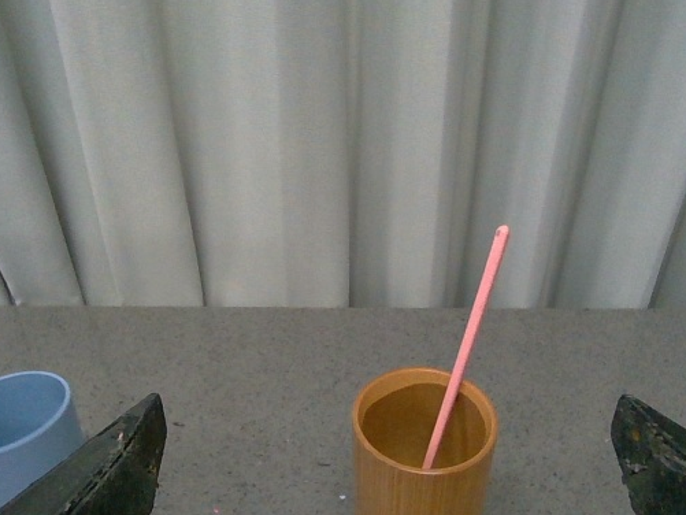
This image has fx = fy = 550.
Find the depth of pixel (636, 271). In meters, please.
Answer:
~0.617 m
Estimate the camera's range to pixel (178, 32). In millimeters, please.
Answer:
~513 mm
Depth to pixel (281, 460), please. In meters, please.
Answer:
~0.432 m
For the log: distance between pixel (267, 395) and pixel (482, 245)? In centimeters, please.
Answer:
~30.7 cm
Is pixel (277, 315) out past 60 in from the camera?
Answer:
Nope
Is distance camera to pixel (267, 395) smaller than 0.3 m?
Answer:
Nope
